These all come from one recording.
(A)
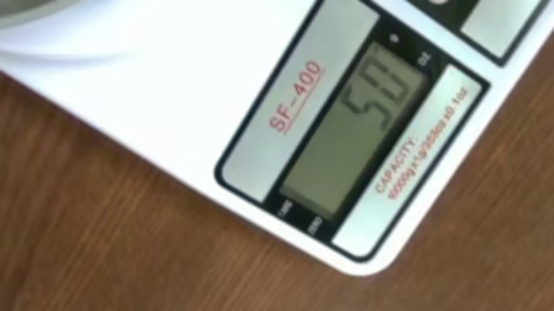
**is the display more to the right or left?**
right

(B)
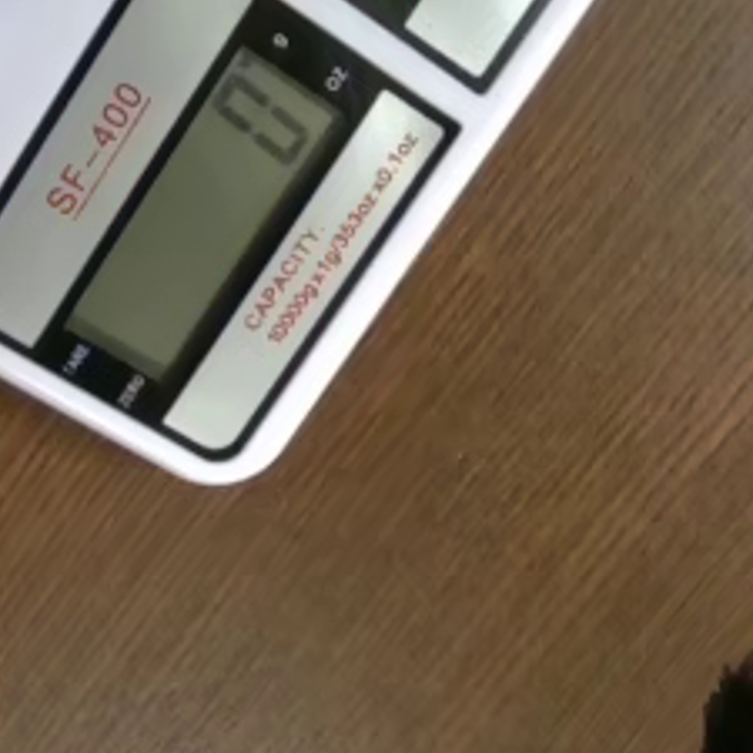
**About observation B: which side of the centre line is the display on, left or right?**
left

